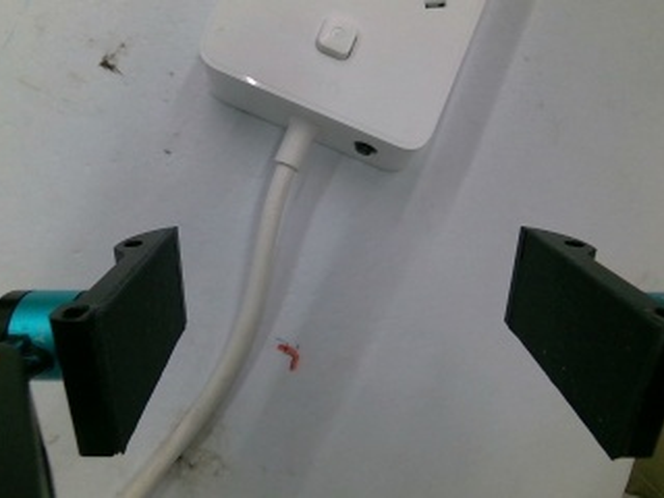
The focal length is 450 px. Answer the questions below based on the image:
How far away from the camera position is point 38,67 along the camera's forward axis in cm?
17.2

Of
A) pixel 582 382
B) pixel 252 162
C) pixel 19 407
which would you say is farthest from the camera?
pixel 252 162

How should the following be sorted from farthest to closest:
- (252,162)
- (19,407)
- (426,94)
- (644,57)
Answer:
(644,57)
(252,162)
(426,94)
(19,407)

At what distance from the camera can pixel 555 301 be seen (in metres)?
0.094

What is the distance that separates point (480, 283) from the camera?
0.185 meters

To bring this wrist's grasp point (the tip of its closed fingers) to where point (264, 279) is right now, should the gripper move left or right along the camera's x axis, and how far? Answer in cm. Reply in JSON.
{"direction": "left", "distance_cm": 3.0}

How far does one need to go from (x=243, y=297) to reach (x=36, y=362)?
0.329ft

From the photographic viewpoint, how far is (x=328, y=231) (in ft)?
0.589

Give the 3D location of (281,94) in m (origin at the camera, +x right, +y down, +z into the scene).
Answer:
(-0.018, -0.053, 0.152)

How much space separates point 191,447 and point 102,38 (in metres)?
0.167

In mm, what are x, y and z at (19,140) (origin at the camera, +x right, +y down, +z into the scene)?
(-124, -43, 169)

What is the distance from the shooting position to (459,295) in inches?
7.22

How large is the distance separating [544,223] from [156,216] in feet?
0.516

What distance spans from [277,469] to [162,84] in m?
0.159

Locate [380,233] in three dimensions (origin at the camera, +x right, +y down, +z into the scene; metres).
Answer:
(0.019, -0.006, 0.182)

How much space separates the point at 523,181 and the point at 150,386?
0.540ft

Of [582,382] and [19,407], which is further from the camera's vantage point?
[582,382]

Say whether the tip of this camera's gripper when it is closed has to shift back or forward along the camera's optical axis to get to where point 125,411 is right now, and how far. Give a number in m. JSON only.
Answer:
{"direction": "back", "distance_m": 0.038}

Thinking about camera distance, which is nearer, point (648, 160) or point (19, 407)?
point (19, 407)

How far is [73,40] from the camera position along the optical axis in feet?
0.574

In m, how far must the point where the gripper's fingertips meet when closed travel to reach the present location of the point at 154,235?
0.047

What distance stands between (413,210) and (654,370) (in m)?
0.119

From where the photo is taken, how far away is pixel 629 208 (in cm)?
19.5

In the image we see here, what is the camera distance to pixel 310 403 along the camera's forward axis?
0.569ft

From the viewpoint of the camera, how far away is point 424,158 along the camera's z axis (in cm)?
18.6

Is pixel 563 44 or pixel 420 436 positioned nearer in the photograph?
pixel 420 436

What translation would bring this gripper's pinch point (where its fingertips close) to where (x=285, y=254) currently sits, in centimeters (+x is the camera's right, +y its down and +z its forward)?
(-2.2, -0.4, 6.4)
